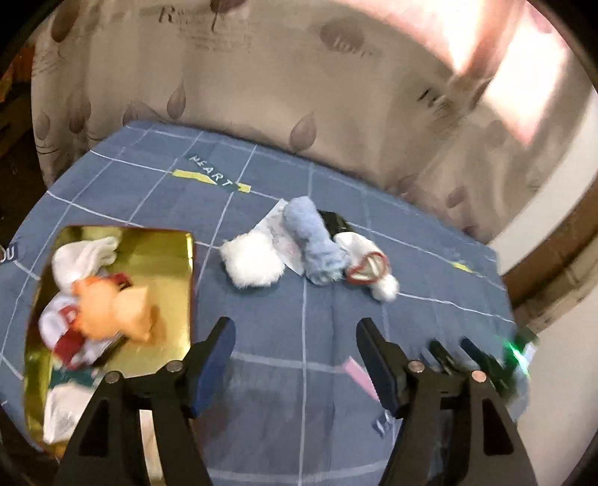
Operator: 7 inches: is the spot at (375, 376) farther than that from the camera?
Robot: no
Operator: Which sits further from the lens, the spot at (320, 371) or the spot at (301, 138)?
Robot: the spot at (301, 138)
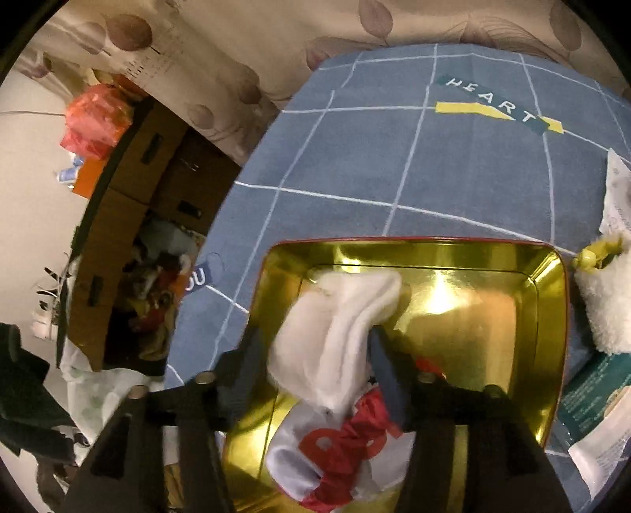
Operator: 14 inches: is the spot at (434, 220) farther than that from the camera?
Robot: no
Operator: Which sits further from the lens, the spot at (153, 373) or the spot at (322, 84)?
Robot: the spot at (153, 373)
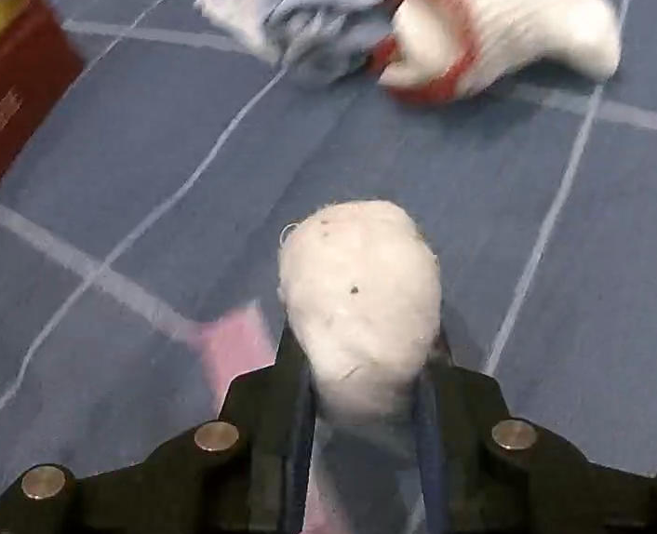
Operator: 8.8 inches: is the spot at (301, 299) farther than that from the camera?
Robot: no
Operator: Which sits further from the lens, the spot at (426, 164) or the spot at (335, 443)?
Robot: the spot at (426, 164)
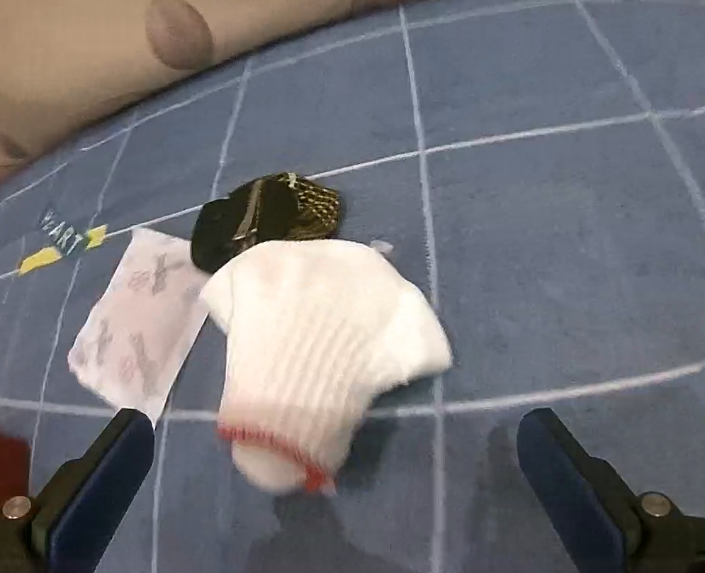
Operator: 20 inches: is the spot at (328, 68) farther than that from the camera?
Robot: no
Operator: Which sits further from the lens, the spot at (92, 414) or the spot at (323, 92)?
Robot: the spot at (323, 92)
